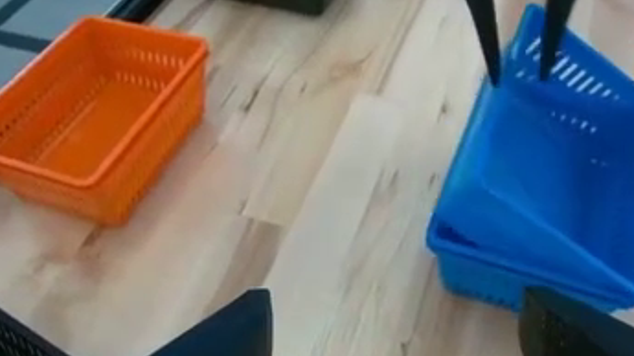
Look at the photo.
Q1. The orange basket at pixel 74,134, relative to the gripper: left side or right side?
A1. The orange basket at pixel 74,134 lies to the gripper's left.

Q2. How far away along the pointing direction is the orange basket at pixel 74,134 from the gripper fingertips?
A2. Counting only the direction the gripper points, the orange basket at pixel 74,134 is ahead of the jaw tips by 35.8 centimetres.

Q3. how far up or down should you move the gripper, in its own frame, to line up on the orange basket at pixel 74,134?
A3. In the tool frame, the vertical correction needed to align with the orange basket at pixel 74,134 is 4.6 centimetres down.

